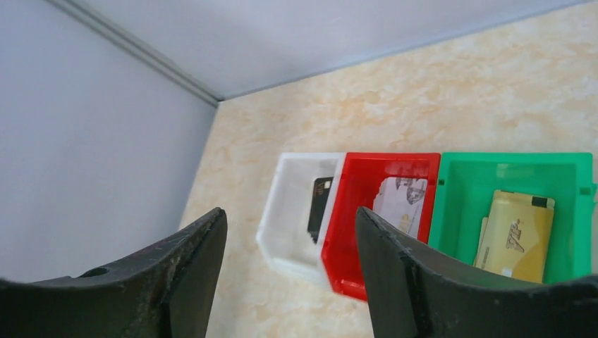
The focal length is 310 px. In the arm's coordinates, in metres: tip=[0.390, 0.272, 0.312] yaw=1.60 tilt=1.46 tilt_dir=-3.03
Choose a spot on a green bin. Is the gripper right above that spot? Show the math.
Green bin: pixel (551, 175)
Going straight down, the gripper lands at: (446, 296)
Error right in the picture ≈ 0.131 m
Error up in the picture ≈ 0.084 m
Picture right, in the arm's axes = (cos(yaw), sin(yaw)) = (cos(1.60), sin(1.60)) = (-0.029, 1.000)
Picture up, in the arm's axes = (-sin(yaw), cos(yaw)) = (-1.000, -0.029)
Move = error right · picture right + error up · picture up = 0.131 · (-0.029, 1.000) + 0.084 · (-1.000, -0.029) = (-0.088, 0.129) m
New position = tip + move = (0.390, 0.272) + (-0.088, 0.129) = (0.302, 0.401) m
Length of the move = √((-0.088)² + 0.129²) = 0.156 m
Lined up (within 0.02 m)? 0.156 ≥ 0.02, so no
